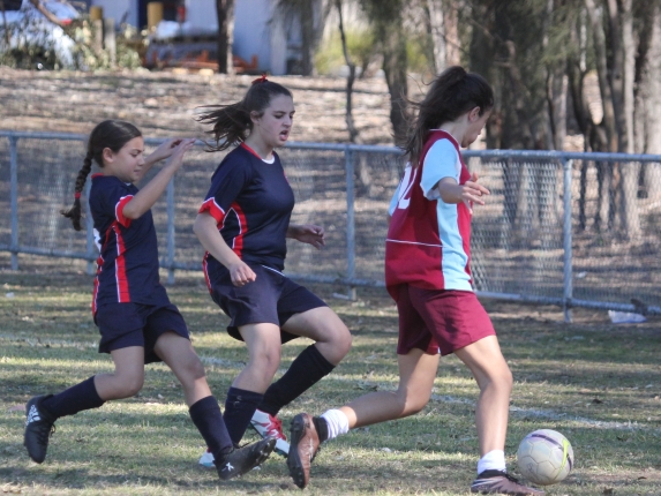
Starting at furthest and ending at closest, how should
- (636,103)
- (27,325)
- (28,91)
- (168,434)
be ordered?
(28,91) → (636,103) → (27,325) → (168,434)

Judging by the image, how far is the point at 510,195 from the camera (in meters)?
22.2

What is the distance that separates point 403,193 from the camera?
10143mm

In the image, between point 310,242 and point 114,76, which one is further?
point 114,76

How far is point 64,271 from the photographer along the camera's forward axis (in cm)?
2754

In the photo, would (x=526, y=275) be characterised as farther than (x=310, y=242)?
Yes

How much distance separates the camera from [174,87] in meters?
54.0

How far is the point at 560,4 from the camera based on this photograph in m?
27.3

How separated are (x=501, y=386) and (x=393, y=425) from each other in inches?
137

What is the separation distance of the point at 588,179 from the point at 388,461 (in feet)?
33.8

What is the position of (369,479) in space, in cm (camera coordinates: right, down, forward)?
(17, 98, 1055)

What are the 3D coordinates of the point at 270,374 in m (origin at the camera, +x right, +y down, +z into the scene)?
(-0.25, 0.52, 10.27)

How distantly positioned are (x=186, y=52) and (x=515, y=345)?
2154 inches

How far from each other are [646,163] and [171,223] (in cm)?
694

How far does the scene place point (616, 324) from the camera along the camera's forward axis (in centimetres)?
2154

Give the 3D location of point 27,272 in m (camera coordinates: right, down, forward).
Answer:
(-3.30, 0.27, 27.18)

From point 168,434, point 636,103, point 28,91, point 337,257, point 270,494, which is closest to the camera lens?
point 270,494

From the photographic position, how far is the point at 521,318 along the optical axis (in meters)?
22.4

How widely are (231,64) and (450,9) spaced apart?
103 feet

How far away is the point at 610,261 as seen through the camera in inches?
837

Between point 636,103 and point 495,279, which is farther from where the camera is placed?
point 636,103

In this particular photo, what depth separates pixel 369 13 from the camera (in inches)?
1147

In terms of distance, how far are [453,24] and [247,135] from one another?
18.9m
